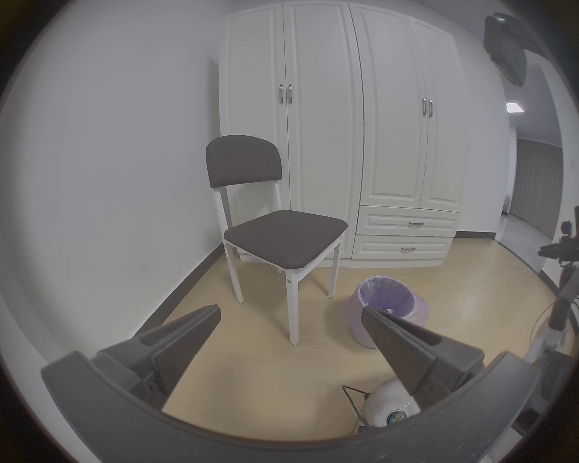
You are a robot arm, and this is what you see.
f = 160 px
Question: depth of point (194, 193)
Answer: approx. 90.6 cm

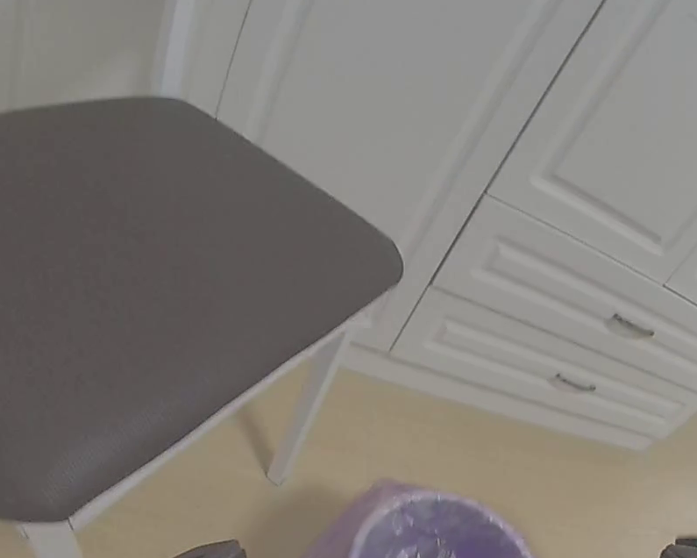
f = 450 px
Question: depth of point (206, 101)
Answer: approx. 62.7 cm

